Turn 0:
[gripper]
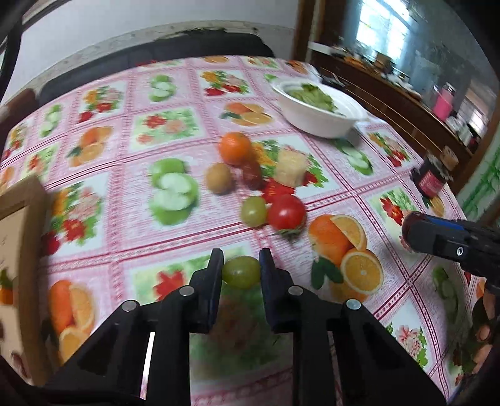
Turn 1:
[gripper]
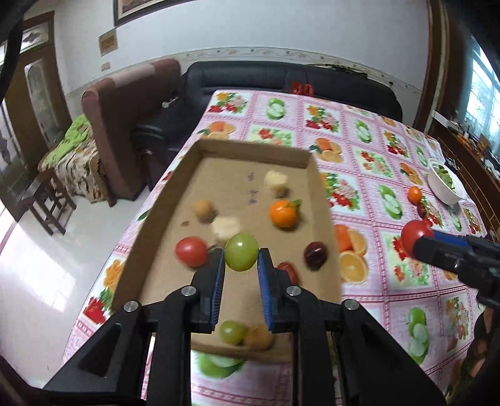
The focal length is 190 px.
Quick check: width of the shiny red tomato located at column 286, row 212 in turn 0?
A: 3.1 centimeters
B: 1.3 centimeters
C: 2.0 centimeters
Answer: A
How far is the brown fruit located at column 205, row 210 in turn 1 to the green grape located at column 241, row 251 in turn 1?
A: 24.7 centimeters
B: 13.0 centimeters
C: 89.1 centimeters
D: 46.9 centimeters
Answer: B
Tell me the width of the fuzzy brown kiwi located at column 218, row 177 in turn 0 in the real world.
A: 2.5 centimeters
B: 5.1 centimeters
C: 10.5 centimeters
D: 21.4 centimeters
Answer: A
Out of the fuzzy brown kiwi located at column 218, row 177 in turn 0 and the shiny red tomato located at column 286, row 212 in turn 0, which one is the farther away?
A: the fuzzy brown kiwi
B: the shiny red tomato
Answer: A
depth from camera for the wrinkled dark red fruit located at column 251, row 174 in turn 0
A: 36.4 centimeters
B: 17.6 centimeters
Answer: B
